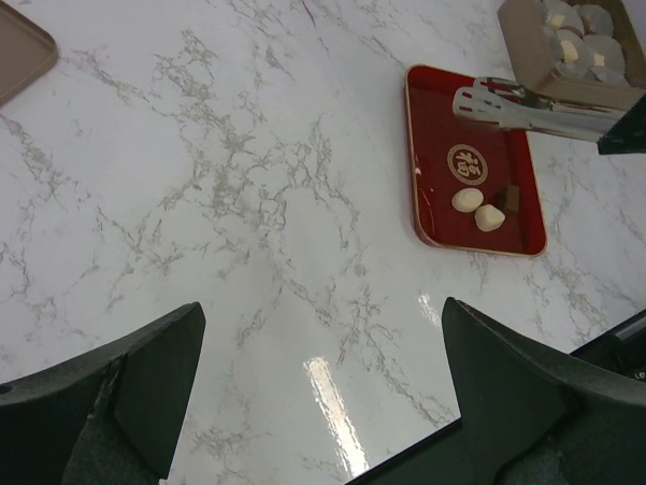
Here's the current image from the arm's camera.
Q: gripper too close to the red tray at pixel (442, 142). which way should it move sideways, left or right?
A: left
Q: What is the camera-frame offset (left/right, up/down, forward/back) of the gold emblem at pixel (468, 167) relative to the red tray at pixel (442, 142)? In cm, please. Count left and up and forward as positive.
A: -3, -3, 0
